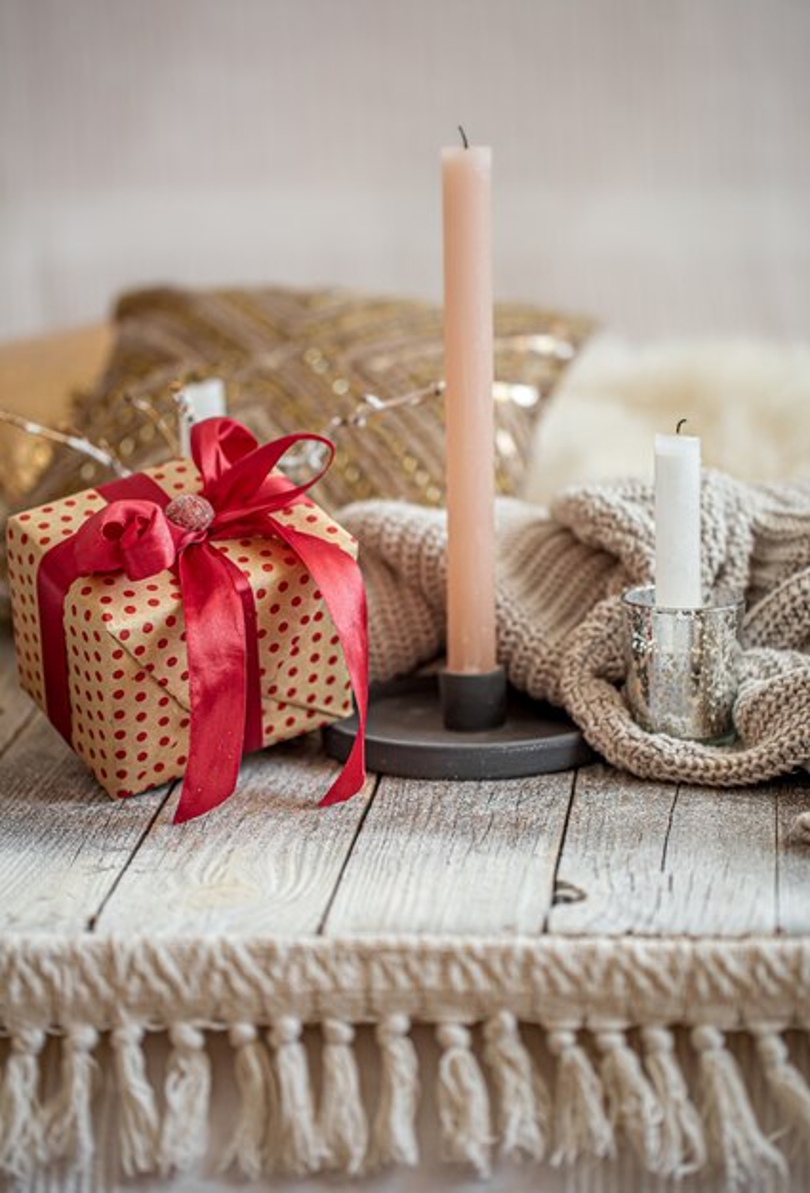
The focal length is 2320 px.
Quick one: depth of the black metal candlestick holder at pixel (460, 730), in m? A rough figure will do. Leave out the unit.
1.13

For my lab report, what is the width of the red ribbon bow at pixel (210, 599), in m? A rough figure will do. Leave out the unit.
0.15

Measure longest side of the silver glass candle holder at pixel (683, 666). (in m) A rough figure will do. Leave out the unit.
0.08

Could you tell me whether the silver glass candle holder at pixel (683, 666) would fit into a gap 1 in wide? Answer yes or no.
No

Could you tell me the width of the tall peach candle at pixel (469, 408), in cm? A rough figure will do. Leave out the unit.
2

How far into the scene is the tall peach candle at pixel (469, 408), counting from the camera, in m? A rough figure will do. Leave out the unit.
1.11

